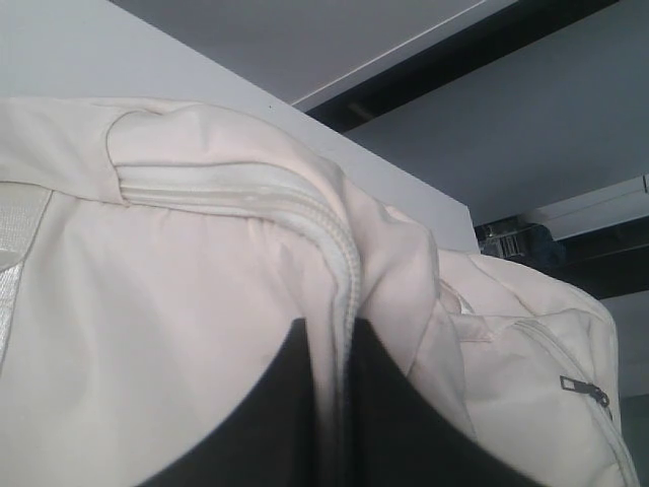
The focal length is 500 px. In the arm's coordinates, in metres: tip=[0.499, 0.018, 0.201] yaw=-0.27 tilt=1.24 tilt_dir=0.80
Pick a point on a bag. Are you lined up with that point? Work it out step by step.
Bag: pixel (116, 396)
Spot straight below the gripper: (19, 436)
Error right in the picture ≈ 0.020 m
Error up in the picture ≈ 0.016 m
Picture right, in the arm's axes = (cos(yaw), sin(yaw)) = (cos(-0.27), sin(-0.27)) = (0.964, -0.267)
Picture up, in the arm's axes = (-sin(yaw), cos(yaw)) = (0.267, 0.964)
Move = error right * picture right + error up * picture up = 0.020 * (0.964, -0.267) + 0.016 * (0.267, 0.964) = (0.024, 0.010) m
New position = tip + move = (0.499, 0.018) + (0.024, 0.010) = (0.523, 0.028) m
Length of the move = sqrt(0.024^2 + 0.010^2) = 0.026 m
Lined up (within 0.02 m)? 0.026 >= 0.02, so no
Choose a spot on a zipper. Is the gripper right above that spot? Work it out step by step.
Zipper: pixel (534, 330)
Spot straight below the gripper: (19, 436)
Error right in the picture ≈ 0.307 m
Error up in the picture ≈ 0.118 m
Picture right, in the arm's axes = (cos(yaw), sin(yaw)) = (cos(-0.27), sin(-0.27)) = (0.964, -0.267)
Picture up, in the arm's axes = (-sin(yaw), cos(yaw)) = (0.267, 0.964)
Move = error right * picture right + error up * picture up = 0.307 * (0.964, -0.267) + 0.118 * (0.267, 0.964) = (0.327, 0.032) m
New position = tip + move = (0.499, 0.018) + (0.327, 0.032) = (0.826, 0.050) m
Length of the move = sqrt(0.327^2 + 0.032^2) = 0.329 m
Lined up (within 0.02 m)? 0.329 >= 0.02, so no
